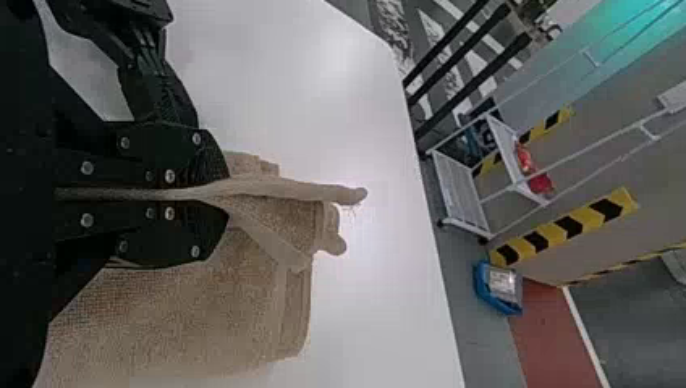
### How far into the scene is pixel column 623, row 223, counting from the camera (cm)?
That's 180.9 cm.

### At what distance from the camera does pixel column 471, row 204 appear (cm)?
Roughly 225.8 cm from the viewpoint.

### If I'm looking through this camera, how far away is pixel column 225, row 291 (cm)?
About 29.5 cm.

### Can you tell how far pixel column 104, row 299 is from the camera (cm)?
I'd estimate 24.5 cm.

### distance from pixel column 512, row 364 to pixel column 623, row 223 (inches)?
Looks like 37.1 in.

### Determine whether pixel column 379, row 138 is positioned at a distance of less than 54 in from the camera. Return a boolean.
True

